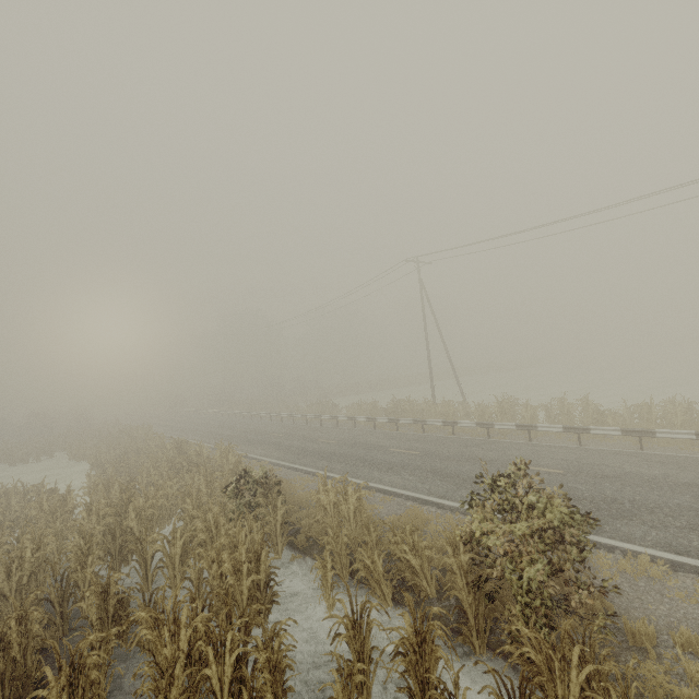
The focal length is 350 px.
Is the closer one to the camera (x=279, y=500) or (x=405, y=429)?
(x=279, y=500)

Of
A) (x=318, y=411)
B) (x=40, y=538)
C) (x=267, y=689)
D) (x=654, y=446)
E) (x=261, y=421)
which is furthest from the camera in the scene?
(x=261, y=421)

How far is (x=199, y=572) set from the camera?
25.9 feet

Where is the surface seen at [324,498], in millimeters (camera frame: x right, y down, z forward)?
(-678, 4116, 9648)

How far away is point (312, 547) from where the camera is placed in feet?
31.7

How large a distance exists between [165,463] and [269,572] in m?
10.9

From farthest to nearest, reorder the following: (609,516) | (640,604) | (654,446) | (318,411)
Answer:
(318,411) > (654,446) > (609,516) > (640,604)

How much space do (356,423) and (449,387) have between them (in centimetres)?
2625

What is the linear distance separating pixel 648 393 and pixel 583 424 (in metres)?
15.5

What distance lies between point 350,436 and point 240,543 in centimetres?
1486

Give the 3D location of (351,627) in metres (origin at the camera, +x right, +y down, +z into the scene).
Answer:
(0.02, 4.23, 5.31)

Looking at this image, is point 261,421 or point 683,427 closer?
point 683,427

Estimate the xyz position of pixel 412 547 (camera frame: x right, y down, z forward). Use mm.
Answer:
(1233, 3893, 6863)

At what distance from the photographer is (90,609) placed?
665 cm

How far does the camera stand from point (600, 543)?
7762 millimetres

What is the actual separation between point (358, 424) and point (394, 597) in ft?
63.4

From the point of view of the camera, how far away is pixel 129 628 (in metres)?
7.02

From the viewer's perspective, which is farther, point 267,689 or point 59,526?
point 59,526

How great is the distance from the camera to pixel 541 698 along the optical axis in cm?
365

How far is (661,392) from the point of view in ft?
90.5

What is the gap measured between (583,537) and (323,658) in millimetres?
4942

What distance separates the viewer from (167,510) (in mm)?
12398
